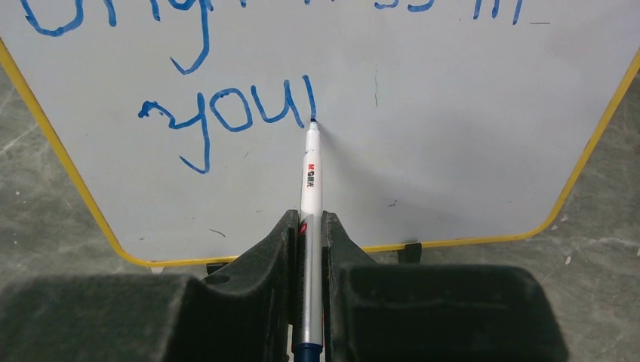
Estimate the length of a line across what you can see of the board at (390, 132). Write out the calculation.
Real size ~ 34.8 cm
Opposite edges: (44, 132), (601, 132)
Size in the image = 601 - 44 = 557 px
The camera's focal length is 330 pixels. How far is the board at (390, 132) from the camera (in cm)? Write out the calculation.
Distance from the camera = focal length * real size / size in the image = 330 * 34.8 / 557 = 20.6 cm
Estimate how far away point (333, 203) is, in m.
0.237
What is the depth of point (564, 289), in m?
0.297
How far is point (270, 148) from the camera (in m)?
0.206
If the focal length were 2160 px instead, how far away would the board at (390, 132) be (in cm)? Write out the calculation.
Distance from the camera = focal length * real size / size in the image = 2160 * 34.8 / 557 = 135.0 cm
